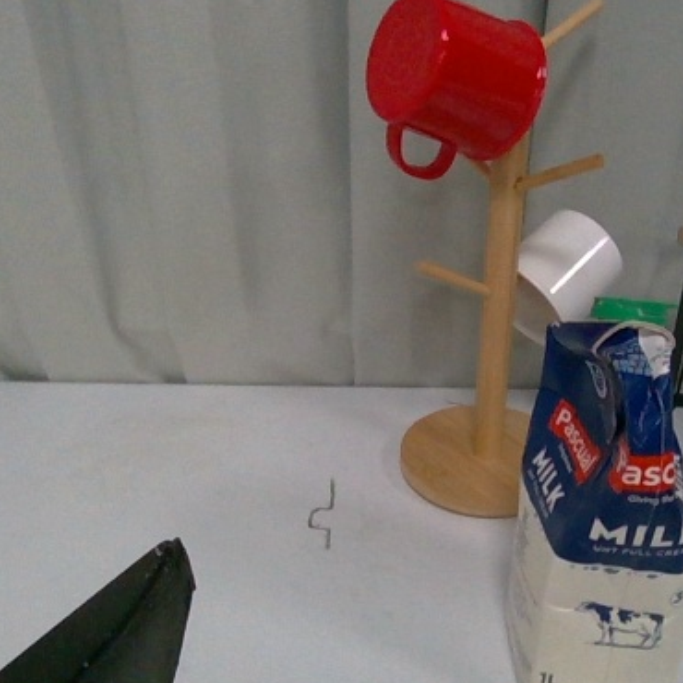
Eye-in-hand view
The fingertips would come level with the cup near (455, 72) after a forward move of 11.8 inches.
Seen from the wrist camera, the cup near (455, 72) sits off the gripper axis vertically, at 1.1 inches up.
